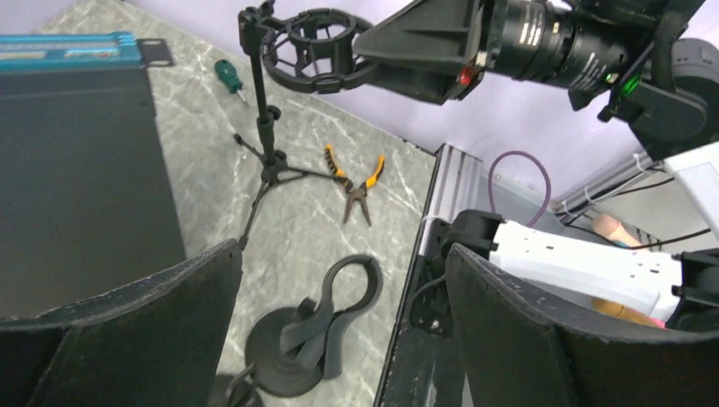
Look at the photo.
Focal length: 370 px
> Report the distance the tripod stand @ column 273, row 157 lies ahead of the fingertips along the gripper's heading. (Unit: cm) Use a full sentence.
Ignoring sideways offset, the tripod stand @ column 273, row 157 is ahead of the fingertips along the gripper's pointing direction by 29.0 cm.
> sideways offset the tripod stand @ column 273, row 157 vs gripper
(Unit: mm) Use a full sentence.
The left/right displacement of the tripod stand @ column 273, row 157 relative to the tool tip is 115 mm to the left.
